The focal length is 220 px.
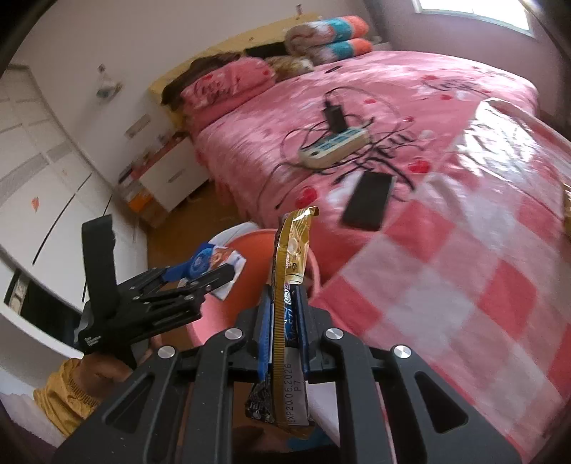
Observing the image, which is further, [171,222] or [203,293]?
[171,222]

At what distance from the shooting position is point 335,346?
0.07 m

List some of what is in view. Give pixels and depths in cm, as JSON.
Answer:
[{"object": "bed", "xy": [249, 142], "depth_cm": 72.3}, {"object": "gold wrapper", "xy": [291, 303], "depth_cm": 10.7}]

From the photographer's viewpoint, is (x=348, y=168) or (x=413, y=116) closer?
(x=348, y=168)

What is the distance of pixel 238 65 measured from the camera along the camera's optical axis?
1158 millimetres

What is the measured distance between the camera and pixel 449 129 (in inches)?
14.75

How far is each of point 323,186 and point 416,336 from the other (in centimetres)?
32.3

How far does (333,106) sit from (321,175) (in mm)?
192

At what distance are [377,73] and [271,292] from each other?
3.762 ft

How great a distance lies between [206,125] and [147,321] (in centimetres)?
145.6

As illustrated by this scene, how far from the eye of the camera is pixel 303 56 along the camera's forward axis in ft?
4.45

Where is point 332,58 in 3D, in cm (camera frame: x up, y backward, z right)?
(140.4, -127.7, 34.6)

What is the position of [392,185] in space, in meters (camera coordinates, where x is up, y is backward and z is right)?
(0.089, -0.345, 0.181)

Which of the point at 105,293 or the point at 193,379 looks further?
the point at 105,293

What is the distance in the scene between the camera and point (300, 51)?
54.22 inches

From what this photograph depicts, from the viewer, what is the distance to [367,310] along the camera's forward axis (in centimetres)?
16.2

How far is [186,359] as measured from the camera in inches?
2.66

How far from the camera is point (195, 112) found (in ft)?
3.85
